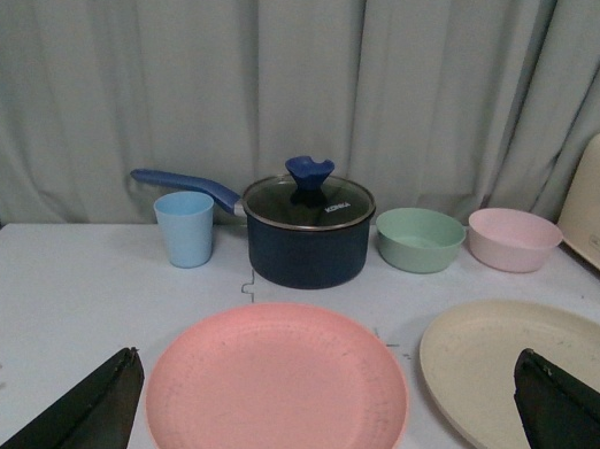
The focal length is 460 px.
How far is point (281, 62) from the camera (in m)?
0.56
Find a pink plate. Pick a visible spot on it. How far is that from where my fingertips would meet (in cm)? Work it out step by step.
Where the fingertips would meet: pixel (317, 352), depth: about 10.2 cm
Pink plate: pixel (277, 402), depth: about 41.7 cm
Ahead = object depth - fingertip depth = 41.7 - 10.2 = 31.5 cm
Right of the fingertips: about -0.8 cm
Down from the fingertips: about 11.2 cm
Distance = sqrt(ahead^2 + right^2 + down^2) = sqrt(31.5^2 + (-0.8)^2 + 11.2^2) = 33.4 cm
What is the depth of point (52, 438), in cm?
7.2
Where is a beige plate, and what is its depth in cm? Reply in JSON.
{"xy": [484, 370], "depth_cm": 44.3}
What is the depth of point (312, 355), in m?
0.47
